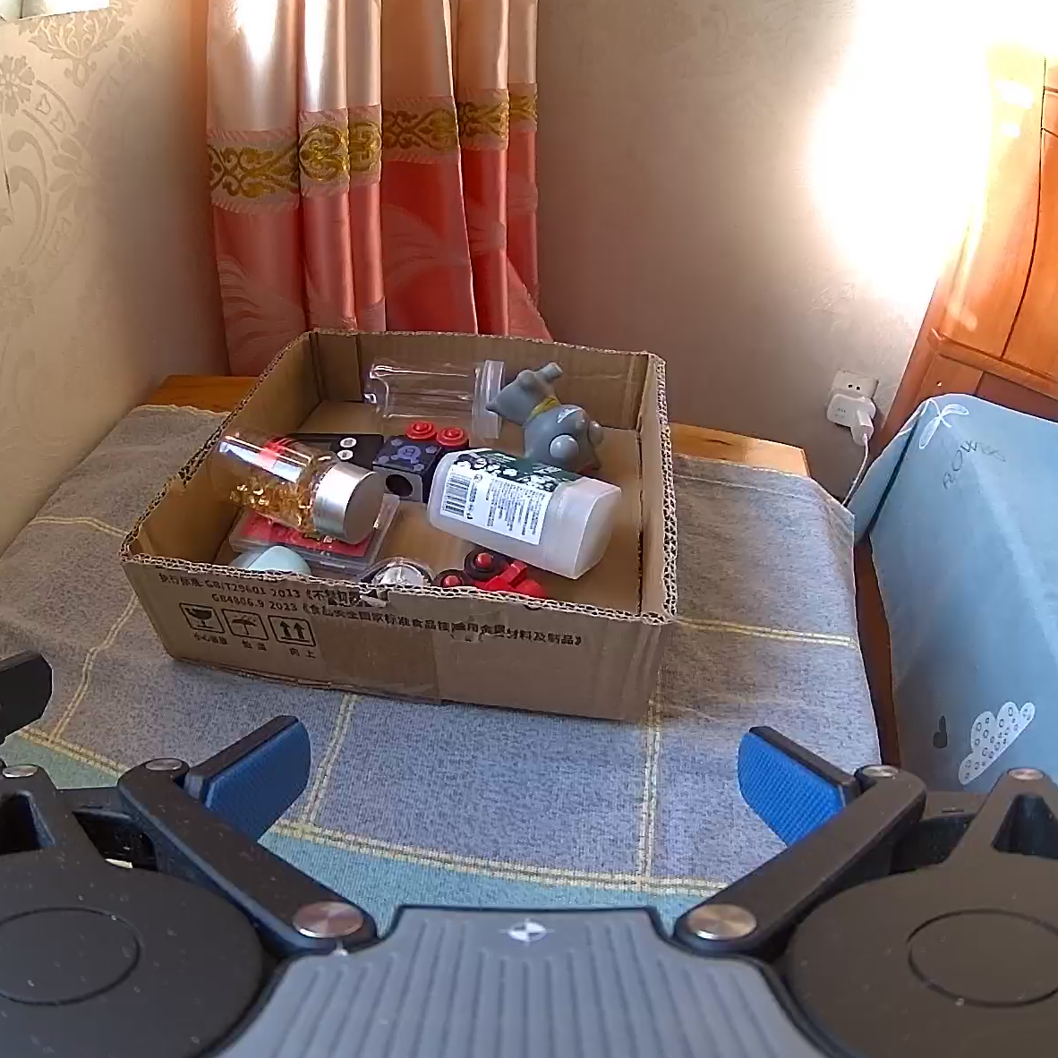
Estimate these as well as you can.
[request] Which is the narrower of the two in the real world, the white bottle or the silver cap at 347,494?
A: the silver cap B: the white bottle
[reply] A
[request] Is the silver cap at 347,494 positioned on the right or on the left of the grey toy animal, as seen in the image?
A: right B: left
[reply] B
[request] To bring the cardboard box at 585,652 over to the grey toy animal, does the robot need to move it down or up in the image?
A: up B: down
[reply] A
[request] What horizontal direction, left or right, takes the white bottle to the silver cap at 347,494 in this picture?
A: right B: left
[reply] B
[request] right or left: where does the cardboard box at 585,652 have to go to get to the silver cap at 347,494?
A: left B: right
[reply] A
